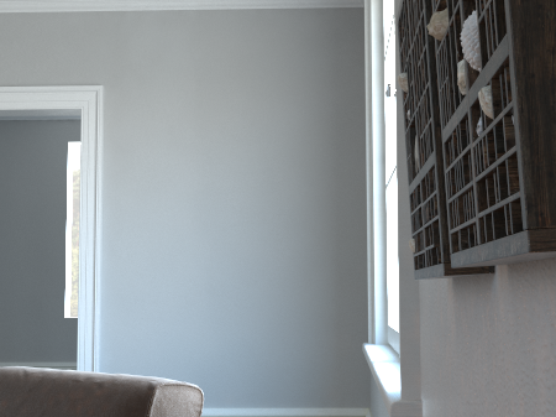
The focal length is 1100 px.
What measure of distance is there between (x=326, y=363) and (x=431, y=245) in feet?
16.2

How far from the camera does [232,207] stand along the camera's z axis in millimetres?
6311

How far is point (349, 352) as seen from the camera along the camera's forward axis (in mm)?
6216

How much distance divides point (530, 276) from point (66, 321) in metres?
9.69

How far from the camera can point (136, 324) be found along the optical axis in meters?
6.29

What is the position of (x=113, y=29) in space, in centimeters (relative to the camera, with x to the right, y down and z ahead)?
(-97, -105, 643)

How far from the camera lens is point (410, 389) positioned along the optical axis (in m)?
2.38

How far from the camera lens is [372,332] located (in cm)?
490

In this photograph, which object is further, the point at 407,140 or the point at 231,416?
the point at 231,416

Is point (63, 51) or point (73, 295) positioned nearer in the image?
point (63, 51)

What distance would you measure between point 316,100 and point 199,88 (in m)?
0.69

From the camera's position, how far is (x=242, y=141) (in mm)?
6337

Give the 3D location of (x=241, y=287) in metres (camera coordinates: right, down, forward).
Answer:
(-0.21, 0.45, 6.28)

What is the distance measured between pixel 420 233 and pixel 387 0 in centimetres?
340

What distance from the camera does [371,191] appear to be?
195 inches

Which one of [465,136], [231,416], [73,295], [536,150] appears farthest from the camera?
[73,295]

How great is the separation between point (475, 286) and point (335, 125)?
16.2 ft

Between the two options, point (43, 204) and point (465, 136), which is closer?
point (465, 136)

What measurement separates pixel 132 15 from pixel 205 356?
203 cm

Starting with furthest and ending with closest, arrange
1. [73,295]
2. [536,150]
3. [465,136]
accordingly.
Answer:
[73,295] → [465,136] → [536,150]

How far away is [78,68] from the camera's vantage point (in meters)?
6.42

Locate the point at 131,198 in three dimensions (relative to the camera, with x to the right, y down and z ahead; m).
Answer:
(-0.85, -0.06, 6.35)

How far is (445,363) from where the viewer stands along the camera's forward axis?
1812mm
